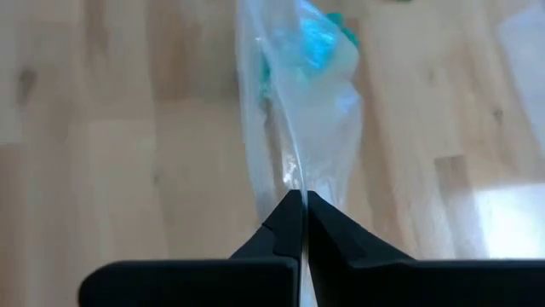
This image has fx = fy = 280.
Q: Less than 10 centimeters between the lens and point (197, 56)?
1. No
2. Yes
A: 1
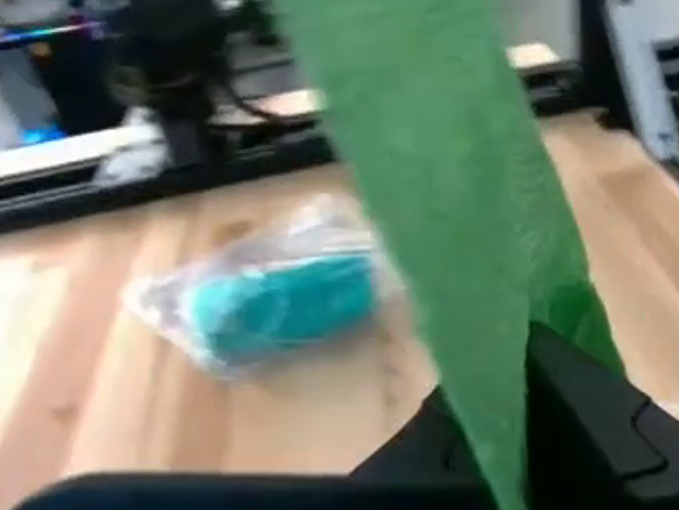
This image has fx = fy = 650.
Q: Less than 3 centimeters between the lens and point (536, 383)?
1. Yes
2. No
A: 2
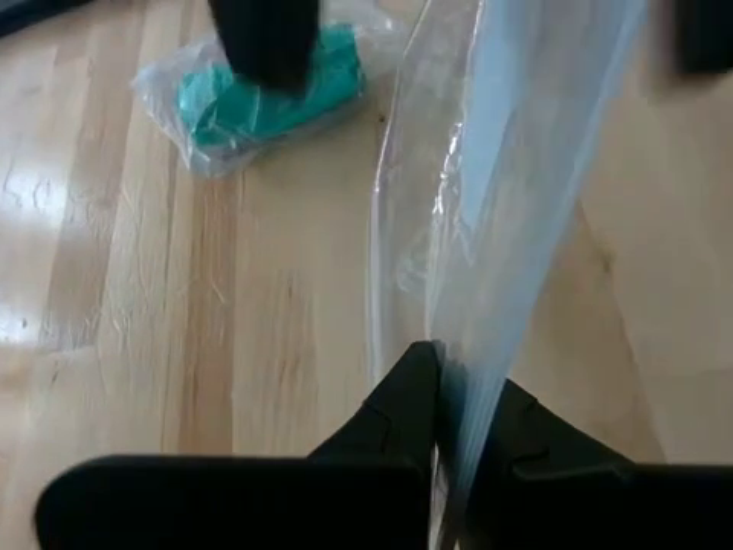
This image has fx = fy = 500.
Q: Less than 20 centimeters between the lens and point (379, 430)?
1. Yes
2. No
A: 1
